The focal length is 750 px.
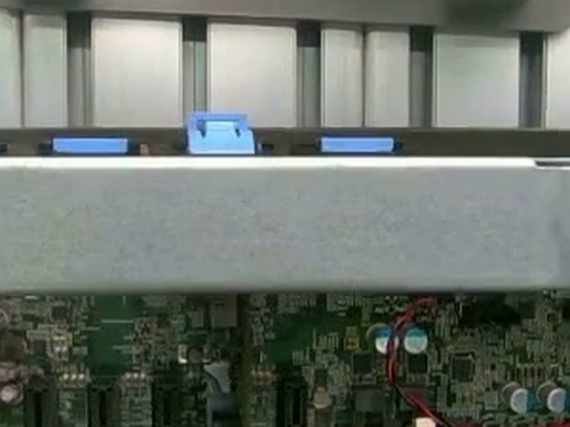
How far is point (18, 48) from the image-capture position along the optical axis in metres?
0.25

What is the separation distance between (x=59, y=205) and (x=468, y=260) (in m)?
0.05

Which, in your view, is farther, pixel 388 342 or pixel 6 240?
pixel 388 342

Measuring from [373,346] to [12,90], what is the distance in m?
0.15

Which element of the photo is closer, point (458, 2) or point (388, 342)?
point (388, 342)

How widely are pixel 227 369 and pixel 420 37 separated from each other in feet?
0.45

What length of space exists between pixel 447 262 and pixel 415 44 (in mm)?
189

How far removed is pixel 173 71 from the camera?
0.856 ft

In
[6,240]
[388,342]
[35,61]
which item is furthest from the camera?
[35,61]

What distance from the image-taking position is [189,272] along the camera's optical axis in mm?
91

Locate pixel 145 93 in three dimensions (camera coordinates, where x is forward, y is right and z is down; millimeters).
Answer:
(260, -49, -42)

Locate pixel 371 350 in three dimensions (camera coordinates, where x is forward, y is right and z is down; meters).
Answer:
(0.250, 0.028, 0.046)

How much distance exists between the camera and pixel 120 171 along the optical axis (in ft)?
0.30

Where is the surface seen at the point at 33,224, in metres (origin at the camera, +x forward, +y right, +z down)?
(0.089, -0.031, 0.001)

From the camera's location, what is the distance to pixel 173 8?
0.26 metres

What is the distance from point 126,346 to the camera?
240mm

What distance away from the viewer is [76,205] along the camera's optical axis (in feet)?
0.29

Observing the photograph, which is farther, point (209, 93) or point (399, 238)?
point (209, 93)

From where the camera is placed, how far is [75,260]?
9.0 centimetres

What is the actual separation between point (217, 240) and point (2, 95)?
190 mm

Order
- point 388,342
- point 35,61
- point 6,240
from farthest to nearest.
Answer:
point 35,61
point 388,342
point 6,240

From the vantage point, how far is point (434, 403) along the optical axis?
25.2cm

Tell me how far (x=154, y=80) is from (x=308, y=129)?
0.06 meters
